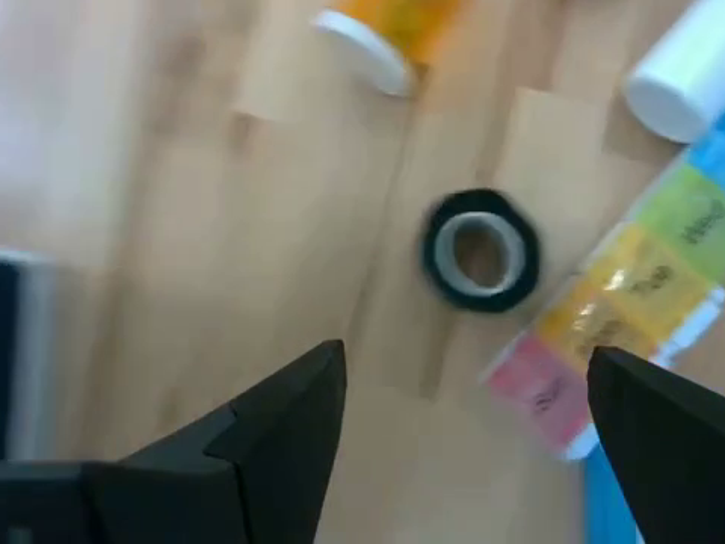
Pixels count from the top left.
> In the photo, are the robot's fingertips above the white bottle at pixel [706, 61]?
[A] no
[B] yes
A
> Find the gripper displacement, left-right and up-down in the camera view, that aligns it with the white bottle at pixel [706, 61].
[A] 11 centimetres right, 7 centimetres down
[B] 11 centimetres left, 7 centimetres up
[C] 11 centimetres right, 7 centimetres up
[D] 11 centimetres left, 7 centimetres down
C
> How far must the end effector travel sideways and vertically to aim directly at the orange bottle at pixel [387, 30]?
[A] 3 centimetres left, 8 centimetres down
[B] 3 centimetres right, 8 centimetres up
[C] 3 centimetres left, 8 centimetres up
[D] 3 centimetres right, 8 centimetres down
C
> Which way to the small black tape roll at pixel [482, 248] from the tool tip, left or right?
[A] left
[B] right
B
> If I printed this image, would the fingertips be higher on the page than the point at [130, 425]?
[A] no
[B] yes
B
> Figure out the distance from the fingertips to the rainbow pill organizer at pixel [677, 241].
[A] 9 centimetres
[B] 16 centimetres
B
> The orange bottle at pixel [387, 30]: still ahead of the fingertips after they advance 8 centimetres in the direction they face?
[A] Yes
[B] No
A
